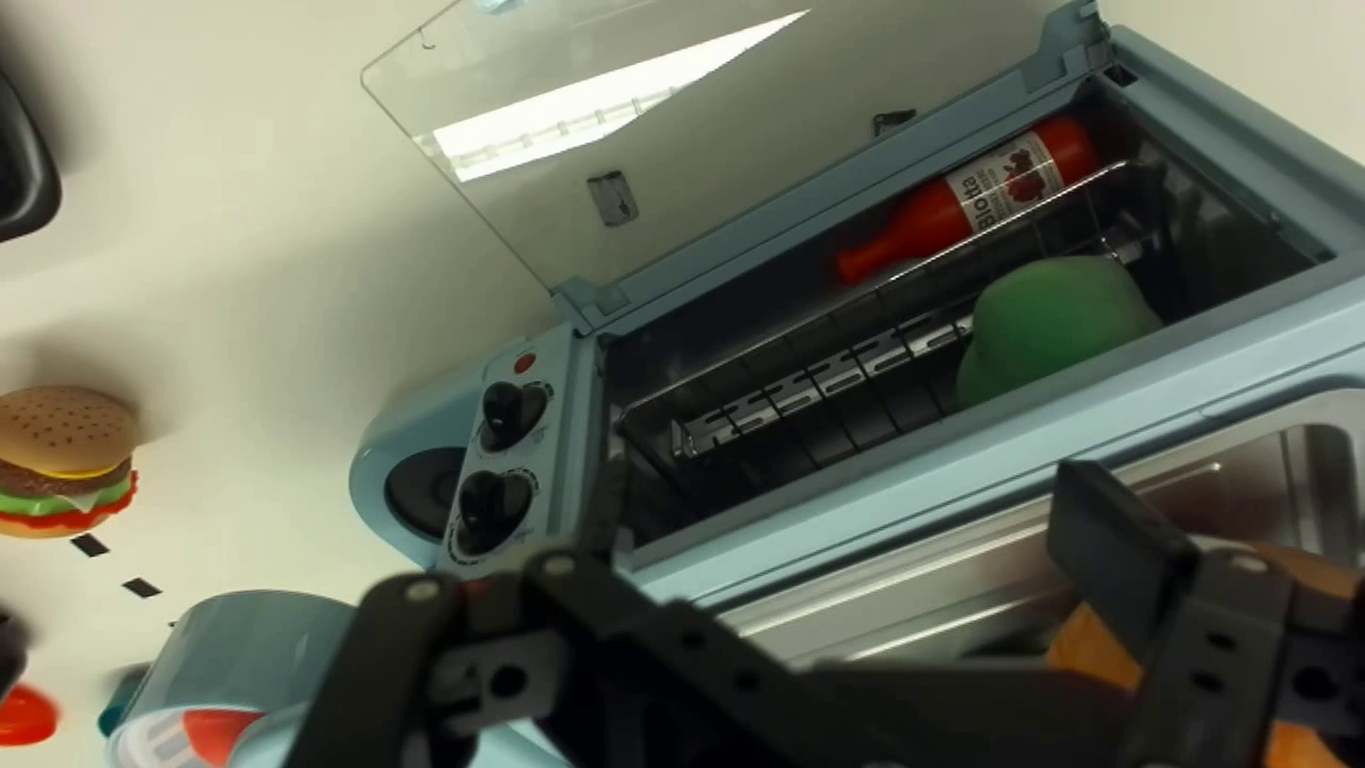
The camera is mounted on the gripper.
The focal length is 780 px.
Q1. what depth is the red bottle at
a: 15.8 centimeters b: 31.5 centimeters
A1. b

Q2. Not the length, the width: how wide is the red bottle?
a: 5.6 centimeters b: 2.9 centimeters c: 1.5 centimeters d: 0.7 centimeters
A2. b

